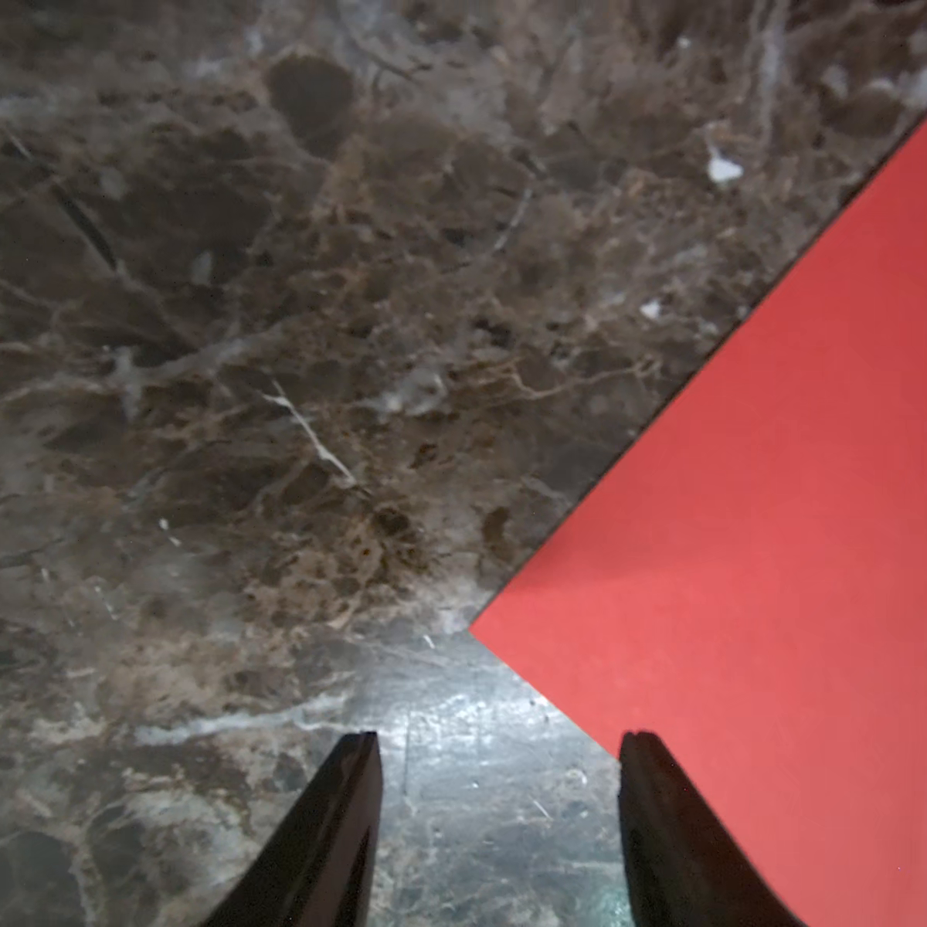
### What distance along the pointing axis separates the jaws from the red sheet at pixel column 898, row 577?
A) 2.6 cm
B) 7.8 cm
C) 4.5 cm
C) 4.5 cm

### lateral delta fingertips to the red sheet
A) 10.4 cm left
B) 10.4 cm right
B) 10.4 cm right

